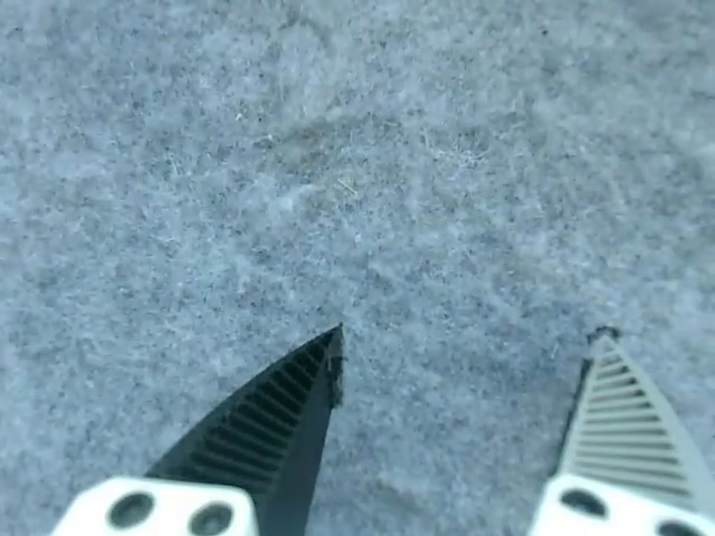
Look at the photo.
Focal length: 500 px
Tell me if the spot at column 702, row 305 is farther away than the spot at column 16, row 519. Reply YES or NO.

NO

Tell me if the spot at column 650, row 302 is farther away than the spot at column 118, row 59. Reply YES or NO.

NO

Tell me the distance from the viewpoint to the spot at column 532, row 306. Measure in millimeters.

126 millimetres from the camera.

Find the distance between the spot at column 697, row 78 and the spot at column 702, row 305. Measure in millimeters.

Close to 55 millimetres.

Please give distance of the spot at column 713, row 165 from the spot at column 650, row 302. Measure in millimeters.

~36 millimetres

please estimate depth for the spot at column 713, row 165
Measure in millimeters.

About 120 millimetres from the camera.

